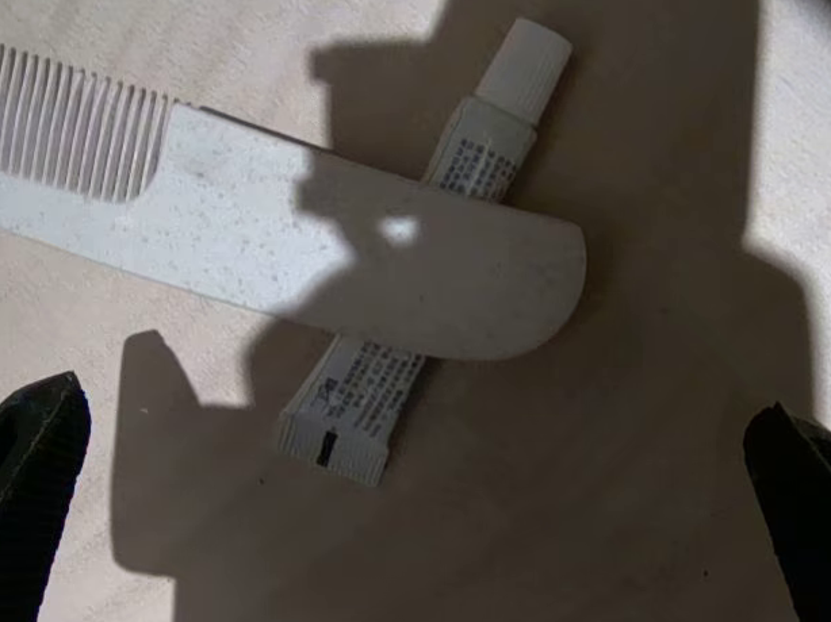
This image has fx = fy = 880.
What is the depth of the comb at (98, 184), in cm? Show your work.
Real span ≈ 2.7 cm
Opposite edges: (76, 253), (131, 84)
Apparent span = √((131 − 76)² + (253 − 84)²) = 178 px
Distance = focal length × real span / apparent span = 880 × 2.7 / 178 = 13.3 cm
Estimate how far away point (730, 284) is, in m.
0.121
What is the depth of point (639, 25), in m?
0.116
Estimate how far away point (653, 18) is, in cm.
11.5
